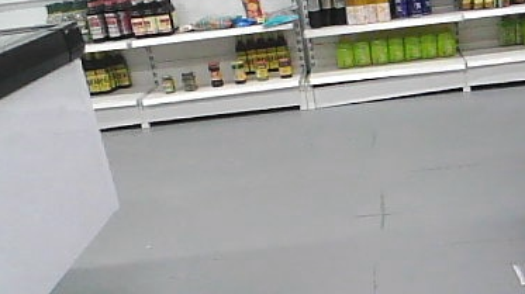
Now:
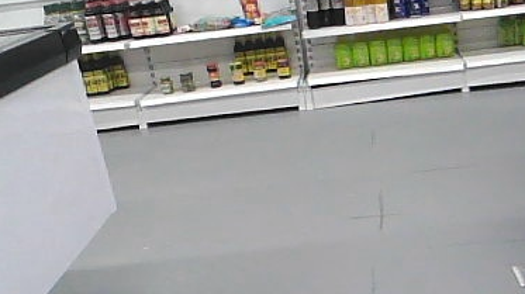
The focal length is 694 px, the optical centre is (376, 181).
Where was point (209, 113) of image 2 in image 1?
[210, 112]
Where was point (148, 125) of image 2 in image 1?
[150, 125]
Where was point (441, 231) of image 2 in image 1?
[442, 230]
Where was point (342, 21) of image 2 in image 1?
[344, 21]
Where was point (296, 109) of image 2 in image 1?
[297, 108]
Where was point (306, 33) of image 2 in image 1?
[307, 32]
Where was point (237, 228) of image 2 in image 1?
[238, 227]
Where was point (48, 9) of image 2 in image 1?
[51, 8]
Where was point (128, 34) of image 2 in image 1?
[130, 33]
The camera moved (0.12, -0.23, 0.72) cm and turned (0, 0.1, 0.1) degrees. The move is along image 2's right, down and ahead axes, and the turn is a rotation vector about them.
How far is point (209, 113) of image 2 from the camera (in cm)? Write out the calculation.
Same point in image 1: (210, 112)
Lens distortion: small
With the camera's turn undone = (210, 112) rotated by (0, -0.1, -0.1) degrees = (209, 112)
Shift in y = 112 - 113 = -1 px, too small to triangulate
Depth ≈ 388.4 cm
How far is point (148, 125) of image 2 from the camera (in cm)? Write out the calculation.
Same point in image 1: (150, 125)
Lens distortion: small
With the camera's turn undone = (150, 125) rotated by (0, -0.1, -0.1) degrees = (149, 125)
Shift in x = 149 - 148 = 1 px, too small to triangulate
Depth ≈ 392.9 cm
